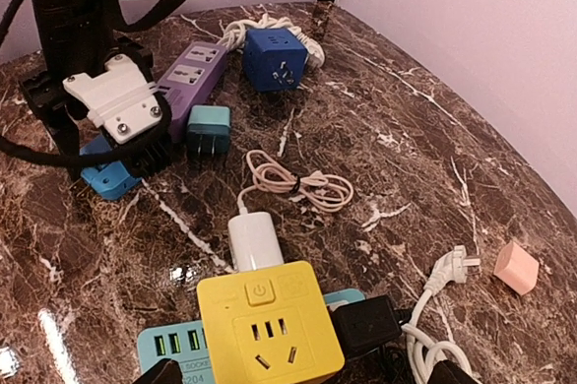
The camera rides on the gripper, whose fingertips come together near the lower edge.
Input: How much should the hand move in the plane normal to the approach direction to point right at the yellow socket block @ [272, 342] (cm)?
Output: left: 1.5cm, then down: 2.7cm
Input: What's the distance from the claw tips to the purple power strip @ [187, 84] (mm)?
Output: 323mm
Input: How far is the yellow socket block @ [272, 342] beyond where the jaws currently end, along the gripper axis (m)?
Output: 0.042m
